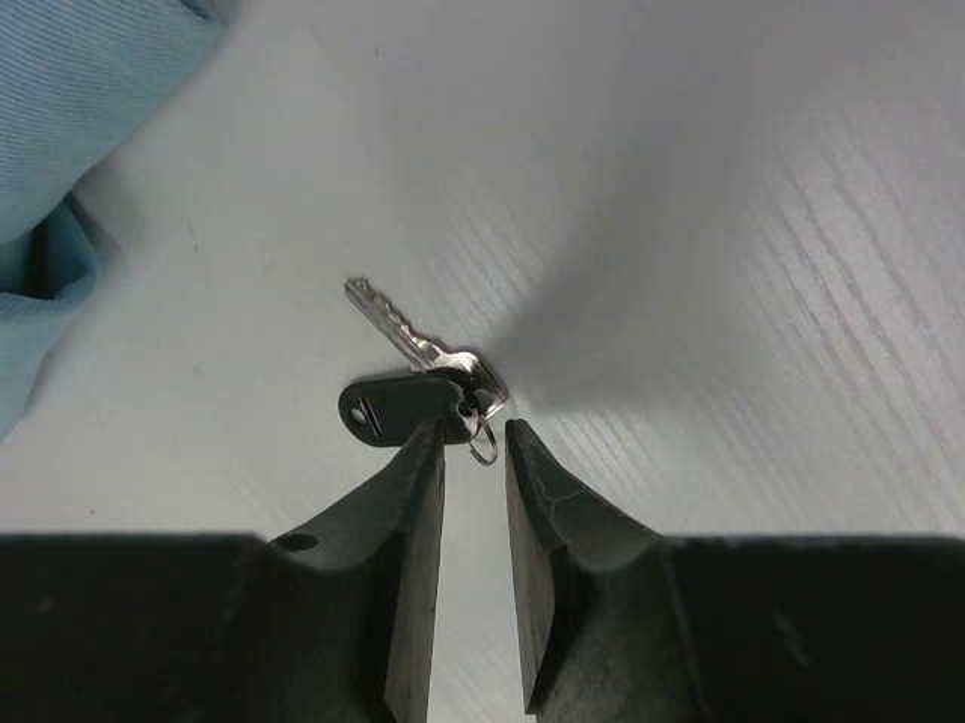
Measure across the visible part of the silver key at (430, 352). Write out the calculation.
Actual size ≈ 5.3 cm
Edges: (345, 293), (504, 403)
Apparent size = √((504 - 345)² + (403 - 293)²) = 193 px
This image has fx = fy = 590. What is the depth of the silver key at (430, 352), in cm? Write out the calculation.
Distance from the camera = focal length · actual size / apparent size = 590 · 5.3 / 193 = 16.2 cm
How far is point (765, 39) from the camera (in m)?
0.11
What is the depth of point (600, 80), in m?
0.12
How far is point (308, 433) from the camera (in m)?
0.19
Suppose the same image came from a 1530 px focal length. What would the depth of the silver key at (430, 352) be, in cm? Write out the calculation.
Distance from the camera = focal length · actual size / apparent size = 1530 · 5.3 / 193 = 42.0 cm
